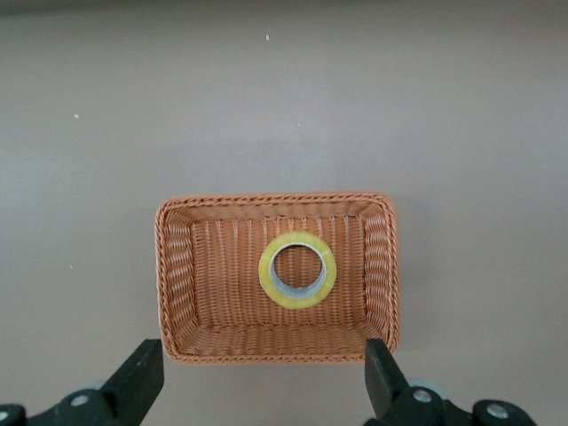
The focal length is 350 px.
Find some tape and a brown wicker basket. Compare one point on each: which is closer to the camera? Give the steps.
Tape: pixel (293, 297), depth ≈ 49.7 cm
Brown wicker basket: pixel (219, 319), depth ≈ 55.0 cm
Depths: 49.7 < 55.0
Closer: tape
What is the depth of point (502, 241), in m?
0.539
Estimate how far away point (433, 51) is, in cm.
53.3
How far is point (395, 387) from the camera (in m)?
0.114
